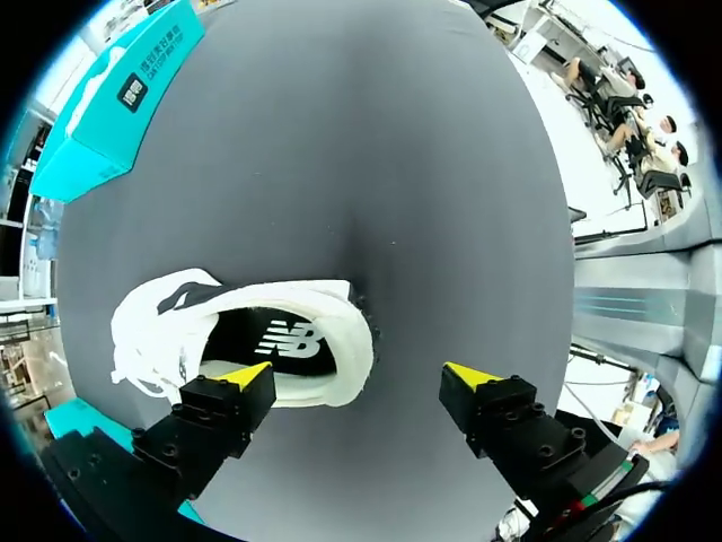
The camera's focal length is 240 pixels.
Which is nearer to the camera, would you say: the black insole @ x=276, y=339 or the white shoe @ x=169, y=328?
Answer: white shoe
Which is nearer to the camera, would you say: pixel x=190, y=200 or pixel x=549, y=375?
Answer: pixel x=190, y=200
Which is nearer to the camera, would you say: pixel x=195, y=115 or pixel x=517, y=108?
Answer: pixel x=195, y=115
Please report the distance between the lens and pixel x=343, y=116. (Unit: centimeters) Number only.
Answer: 22.9
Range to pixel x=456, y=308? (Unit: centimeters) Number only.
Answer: 23.5
